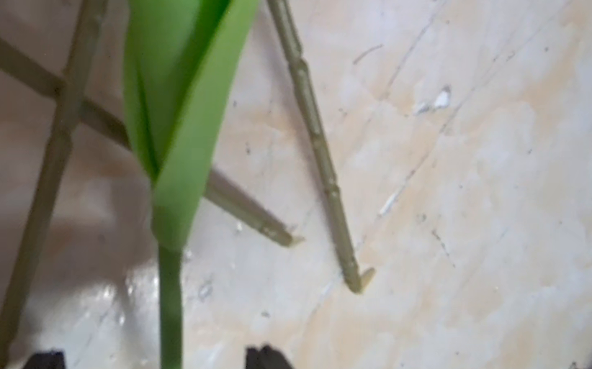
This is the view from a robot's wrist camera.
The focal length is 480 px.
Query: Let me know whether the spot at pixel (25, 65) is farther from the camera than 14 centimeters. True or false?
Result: false
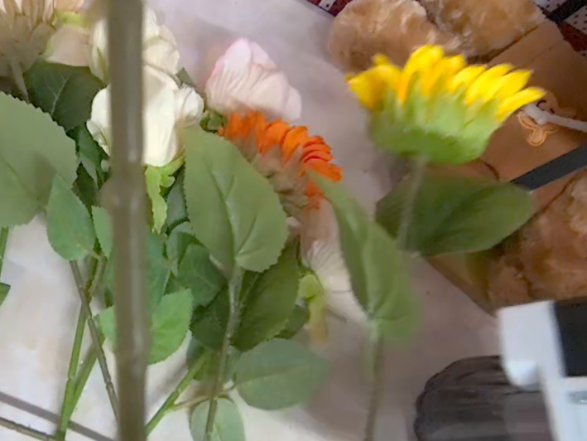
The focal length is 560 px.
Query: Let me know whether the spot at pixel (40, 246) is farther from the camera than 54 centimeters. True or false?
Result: false
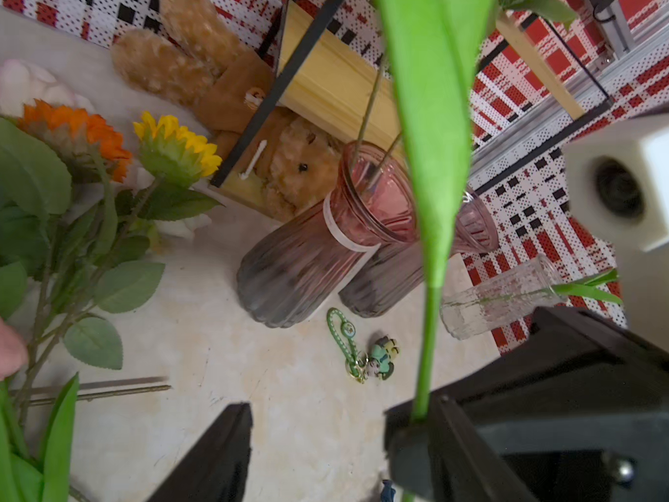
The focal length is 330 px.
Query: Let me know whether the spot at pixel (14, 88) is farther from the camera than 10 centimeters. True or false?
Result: true
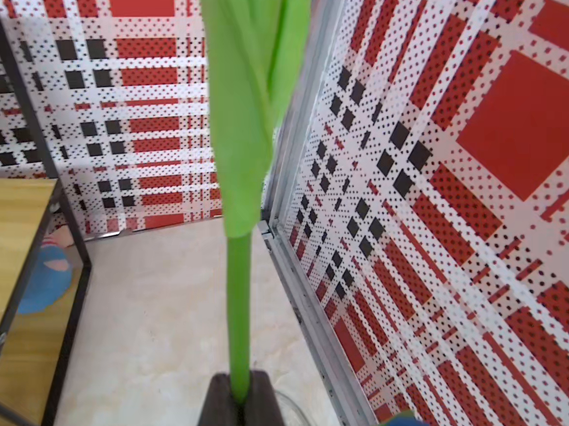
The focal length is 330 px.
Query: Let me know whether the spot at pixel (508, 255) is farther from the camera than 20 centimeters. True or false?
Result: true
